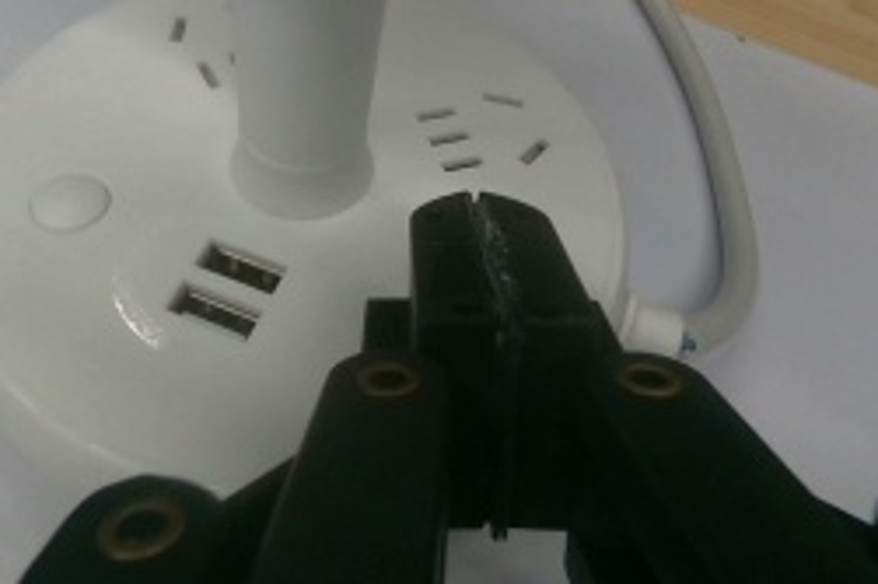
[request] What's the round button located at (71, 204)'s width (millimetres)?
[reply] About 12 mm
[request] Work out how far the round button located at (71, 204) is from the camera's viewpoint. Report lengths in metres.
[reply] About 0.123 m
